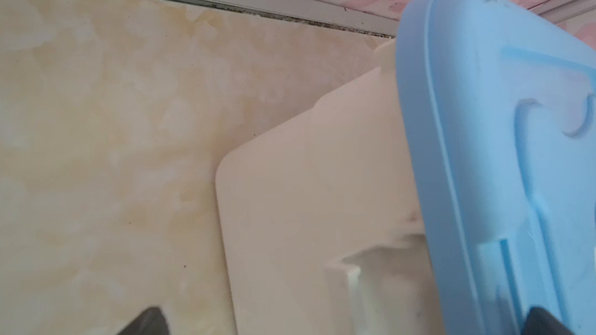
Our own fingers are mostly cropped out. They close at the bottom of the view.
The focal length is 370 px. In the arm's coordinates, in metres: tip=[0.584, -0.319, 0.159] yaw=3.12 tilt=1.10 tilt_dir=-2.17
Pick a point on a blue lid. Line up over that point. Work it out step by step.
Blue lid: at (508, 113)
Going straight down, the gripper lands at: (126, 305)
Offset right in the image ≈ 0.039 m
Offset up in the image ≈ 0.057 m
Image right, in the arm's axes = (cos(yaw), sin(yaw)) = (cos(3.12), sin(3.12)) = (-1.000, 0.022)
Image up, in the arm's axes = (-sin(yaw), cos(yaw)) = (-0.022, -1.000)
Move = offset right × image right + offset up × image up = 0.039 × (-1.000, 0.022) + 0.057 × (-0.022, -1.000) = (-0.040, -0.056) m
Goal = tip + move = (0.584, -0.319) + (-0.040, -0.056) = (0.544, -0.375) m
Length of the move = √((-0.040)² + (-0.056)²) = 0.069 m
Lined up already (within 0.02 m)? 0.069 ≥ 0.02, so no
